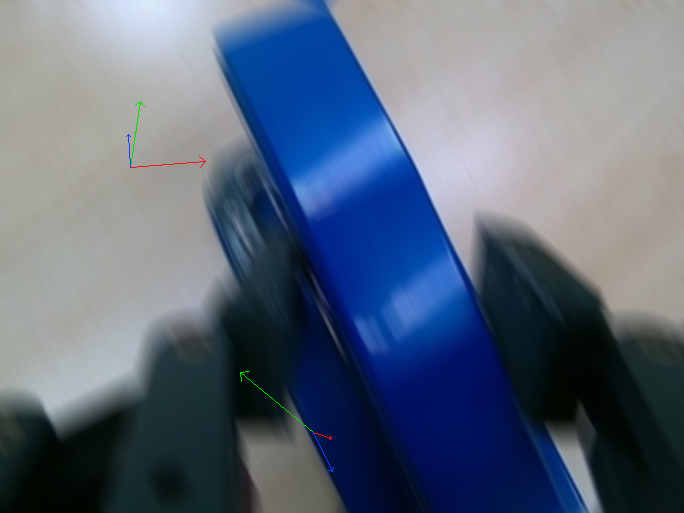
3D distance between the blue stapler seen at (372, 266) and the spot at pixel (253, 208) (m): 0.05
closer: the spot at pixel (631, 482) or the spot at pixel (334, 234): spot at pixel (631, 482)
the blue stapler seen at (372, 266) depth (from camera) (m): 0.08
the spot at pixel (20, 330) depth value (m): 0.13
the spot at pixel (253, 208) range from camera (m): 0.12
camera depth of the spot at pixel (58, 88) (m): 0.16
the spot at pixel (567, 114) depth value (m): 0.15
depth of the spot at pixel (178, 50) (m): 0.16
